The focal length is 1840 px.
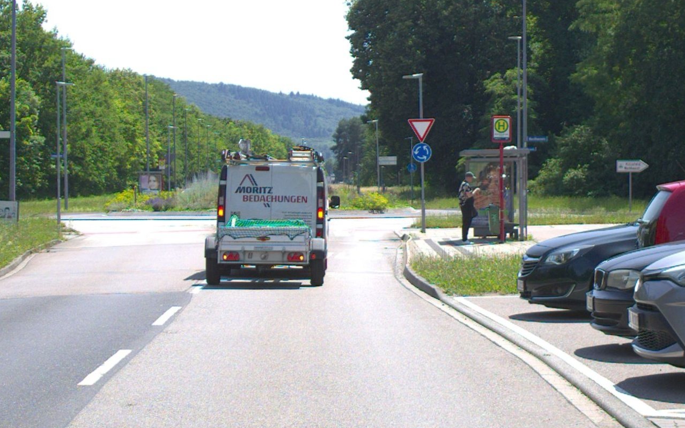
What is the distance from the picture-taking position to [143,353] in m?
17.0

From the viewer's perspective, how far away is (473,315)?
2186 centimetres

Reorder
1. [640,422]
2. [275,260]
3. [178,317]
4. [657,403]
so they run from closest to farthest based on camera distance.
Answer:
[640,422] → [657,403] → [178,317] → [275,260]

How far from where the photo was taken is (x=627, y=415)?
12.1 meters

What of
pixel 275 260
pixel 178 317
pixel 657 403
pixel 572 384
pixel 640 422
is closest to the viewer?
pixel 640 422

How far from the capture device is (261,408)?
12.9 meters

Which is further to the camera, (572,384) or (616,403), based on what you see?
(572,384)

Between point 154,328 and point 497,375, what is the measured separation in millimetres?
6100

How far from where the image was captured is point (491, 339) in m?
18.4

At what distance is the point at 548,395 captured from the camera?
44.6 feet

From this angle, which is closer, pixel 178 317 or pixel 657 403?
pixel 657 403

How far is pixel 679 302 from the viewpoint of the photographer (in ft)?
42.3

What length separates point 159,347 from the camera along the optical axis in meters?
17.6

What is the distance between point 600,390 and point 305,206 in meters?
17.0

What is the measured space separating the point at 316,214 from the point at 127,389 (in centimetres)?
1654

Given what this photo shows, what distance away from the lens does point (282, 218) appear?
30.3m

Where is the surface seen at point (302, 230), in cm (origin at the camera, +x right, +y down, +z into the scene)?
(-59, 25, 2684)

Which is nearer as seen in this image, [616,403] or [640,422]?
[640,422]

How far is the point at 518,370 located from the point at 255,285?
1434cm

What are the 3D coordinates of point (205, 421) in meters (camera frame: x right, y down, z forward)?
(-0.90, 1.36, 12.11)

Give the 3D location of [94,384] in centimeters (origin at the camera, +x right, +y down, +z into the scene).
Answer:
(-194, 132, 1433)

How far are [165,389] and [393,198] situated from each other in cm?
6567

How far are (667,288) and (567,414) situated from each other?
4.02 feet
